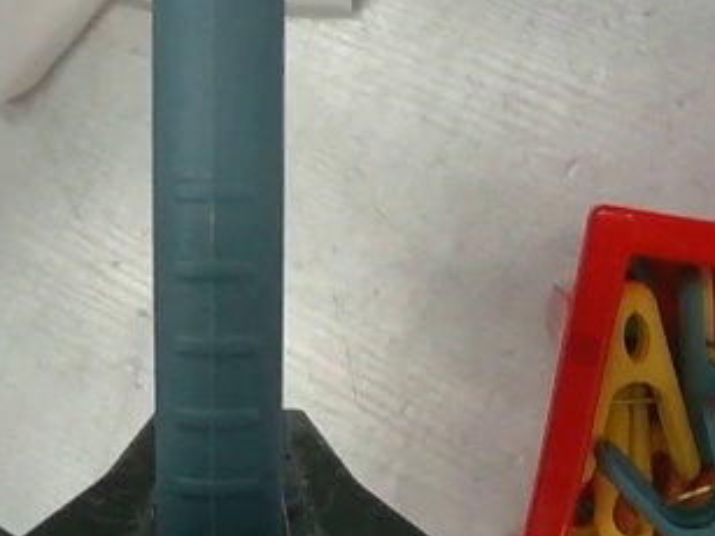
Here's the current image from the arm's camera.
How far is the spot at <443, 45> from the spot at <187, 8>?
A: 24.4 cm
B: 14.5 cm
A: 24.4 cm

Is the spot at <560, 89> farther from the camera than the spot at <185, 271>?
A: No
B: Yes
B: Yes

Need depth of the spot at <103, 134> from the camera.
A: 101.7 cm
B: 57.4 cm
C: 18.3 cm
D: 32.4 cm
D: 32.4 cm

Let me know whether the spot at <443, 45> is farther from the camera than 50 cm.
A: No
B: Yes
A: No

